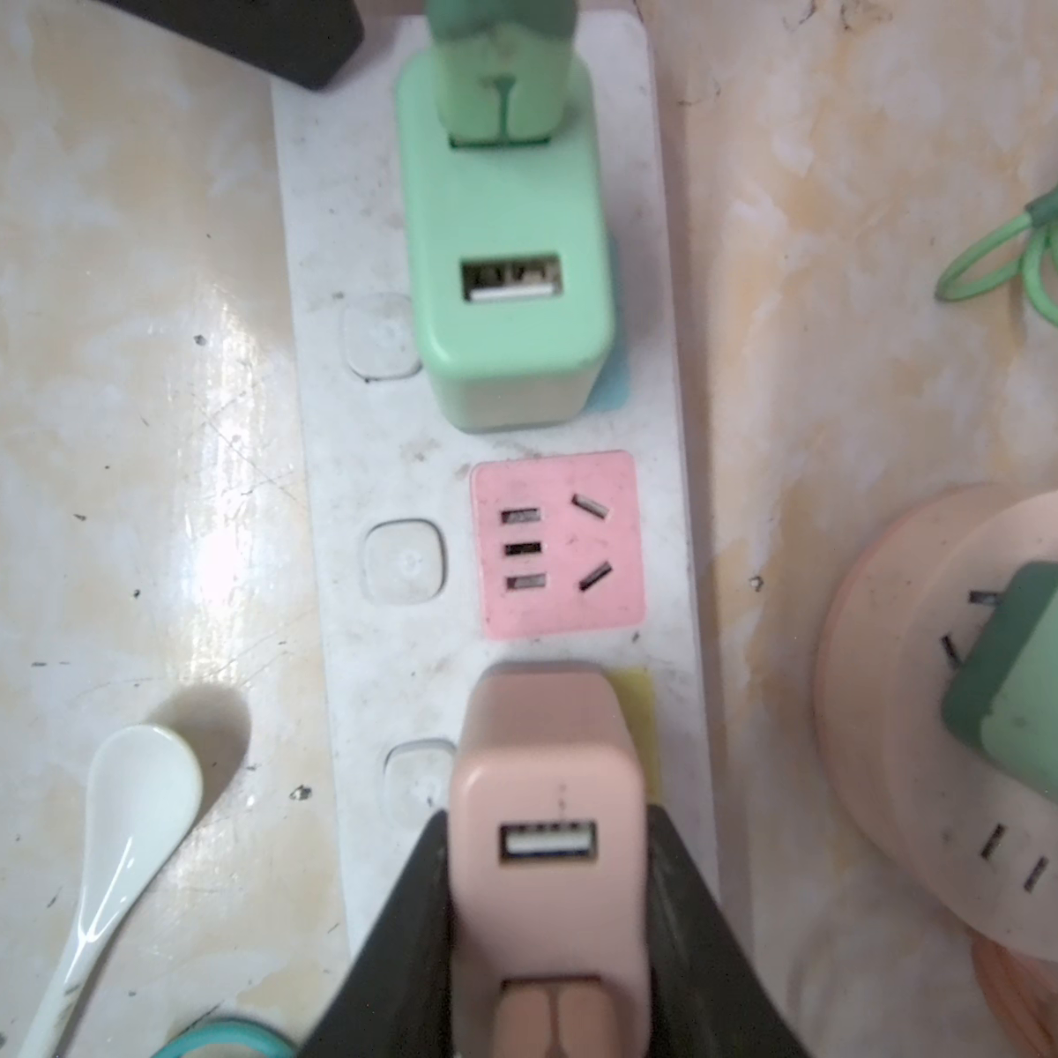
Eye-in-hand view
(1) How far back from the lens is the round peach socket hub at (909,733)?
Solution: Estimated at 12.8 cm.
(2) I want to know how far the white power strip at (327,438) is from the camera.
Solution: The camera is 11.7 cm from the white power strip at (327,438).
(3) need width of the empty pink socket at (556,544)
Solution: Something like 3.3 cm.
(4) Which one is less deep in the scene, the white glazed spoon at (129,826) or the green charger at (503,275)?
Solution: the green charger
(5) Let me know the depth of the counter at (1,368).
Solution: 14.0 cm.
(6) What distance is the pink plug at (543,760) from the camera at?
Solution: Somewhere near 7.6 cm.
